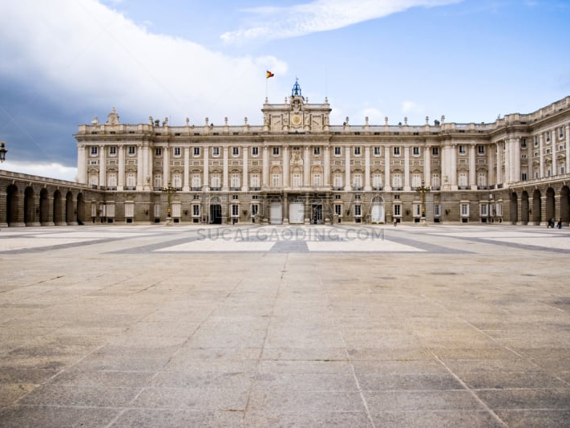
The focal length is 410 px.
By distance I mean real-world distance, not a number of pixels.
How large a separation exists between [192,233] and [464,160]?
47965 millimetres

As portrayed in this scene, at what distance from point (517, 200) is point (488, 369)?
61.0 meters

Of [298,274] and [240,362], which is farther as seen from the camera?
[298,274]

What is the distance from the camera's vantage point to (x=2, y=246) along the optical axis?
17.8 meters

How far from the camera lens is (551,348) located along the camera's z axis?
13.6ft

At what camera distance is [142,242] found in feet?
69.3

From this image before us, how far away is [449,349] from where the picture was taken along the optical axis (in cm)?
415

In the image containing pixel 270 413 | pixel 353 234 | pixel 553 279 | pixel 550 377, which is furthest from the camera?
pixel 353 234

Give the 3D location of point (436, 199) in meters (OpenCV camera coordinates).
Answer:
(23.95, -2.28, 64.64)

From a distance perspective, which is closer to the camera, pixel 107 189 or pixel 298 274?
pixel 298 274

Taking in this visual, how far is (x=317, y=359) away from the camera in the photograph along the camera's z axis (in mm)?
3868

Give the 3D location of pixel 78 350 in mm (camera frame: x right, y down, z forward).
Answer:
(-2070, 1369, 4156)

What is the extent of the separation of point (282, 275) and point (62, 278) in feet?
15.5

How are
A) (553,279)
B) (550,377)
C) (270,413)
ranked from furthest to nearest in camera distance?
(553,279), (550,377), (270,413)

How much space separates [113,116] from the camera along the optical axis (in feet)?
215

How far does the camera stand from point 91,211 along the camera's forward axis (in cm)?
6209

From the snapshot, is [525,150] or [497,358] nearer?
[497,358]

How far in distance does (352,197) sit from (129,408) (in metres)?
63.0

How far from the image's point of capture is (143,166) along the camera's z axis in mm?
64350

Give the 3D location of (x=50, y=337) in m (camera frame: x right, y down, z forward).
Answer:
(-2.60, 1.37, 4.58)

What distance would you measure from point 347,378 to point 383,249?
13.2 m

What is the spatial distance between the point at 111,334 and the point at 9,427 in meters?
2.06

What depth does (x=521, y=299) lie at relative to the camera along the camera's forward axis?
651 centimetres
